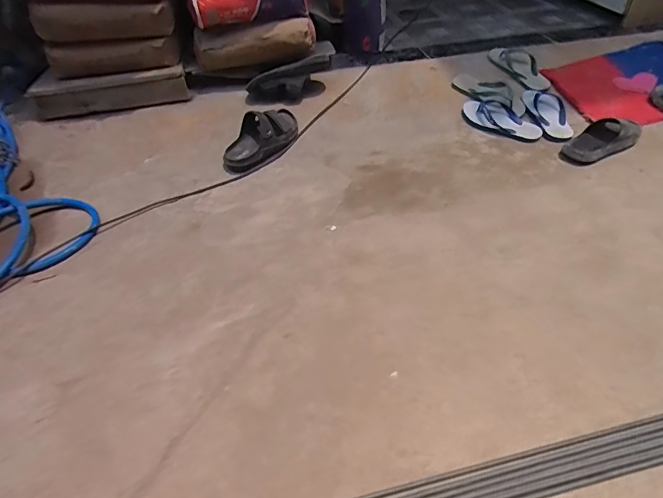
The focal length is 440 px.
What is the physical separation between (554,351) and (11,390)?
3.207 ft

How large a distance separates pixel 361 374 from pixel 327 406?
8.1cm

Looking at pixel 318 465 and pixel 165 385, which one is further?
pixel 165 385

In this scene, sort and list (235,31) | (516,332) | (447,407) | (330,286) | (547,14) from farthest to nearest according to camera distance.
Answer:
(547,14)
(235,31)
(330,286)
(516,332)
(447,407)

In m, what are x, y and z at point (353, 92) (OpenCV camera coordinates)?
(0.079, -0.560, 1.564)

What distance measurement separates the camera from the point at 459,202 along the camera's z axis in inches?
44.73

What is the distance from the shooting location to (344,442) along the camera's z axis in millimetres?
679

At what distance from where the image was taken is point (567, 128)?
1377mm

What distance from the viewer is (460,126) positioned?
140.3cm

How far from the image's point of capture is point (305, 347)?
82.6 cm

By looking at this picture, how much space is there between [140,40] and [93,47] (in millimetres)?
165

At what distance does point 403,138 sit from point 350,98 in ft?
0.921

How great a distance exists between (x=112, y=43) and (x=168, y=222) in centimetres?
78.6

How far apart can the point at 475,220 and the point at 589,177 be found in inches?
15.10

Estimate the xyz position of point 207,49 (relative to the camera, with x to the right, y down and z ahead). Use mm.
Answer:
(-400, -644, 1417)

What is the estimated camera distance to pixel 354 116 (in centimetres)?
146.1

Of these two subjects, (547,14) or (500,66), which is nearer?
(500,66)

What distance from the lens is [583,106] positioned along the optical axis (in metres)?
1.456

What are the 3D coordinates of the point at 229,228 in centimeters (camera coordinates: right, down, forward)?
(-25.4, -5.1, 109.9)

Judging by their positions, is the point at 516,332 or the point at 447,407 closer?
the point at 447,407

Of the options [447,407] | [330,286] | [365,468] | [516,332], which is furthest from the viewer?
[330,286]

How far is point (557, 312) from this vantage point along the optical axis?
0.856 m

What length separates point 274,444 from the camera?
0.686m
